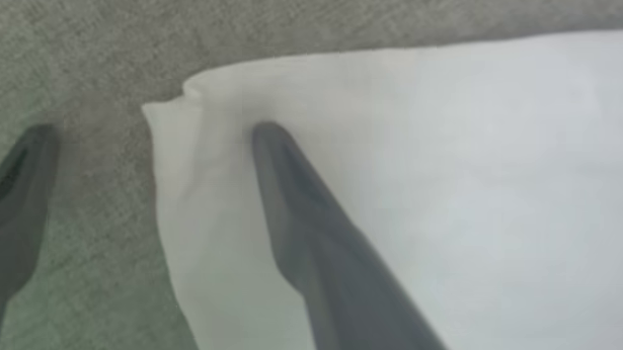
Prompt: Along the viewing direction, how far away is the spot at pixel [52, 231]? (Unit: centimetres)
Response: Approx. 9.0 centimetres.

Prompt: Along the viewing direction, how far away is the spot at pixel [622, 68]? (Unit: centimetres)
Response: Approx. 11.0 centimetres.

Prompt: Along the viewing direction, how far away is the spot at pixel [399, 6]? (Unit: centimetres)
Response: Approx. 9.7 centimetres.

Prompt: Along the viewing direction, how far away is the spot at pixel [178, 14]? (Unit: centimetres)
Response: Approx. 8.6 centimetres.

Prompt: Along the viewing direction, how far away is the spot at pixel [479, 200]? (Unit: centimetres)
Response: Approx. 11.0 centimetres.

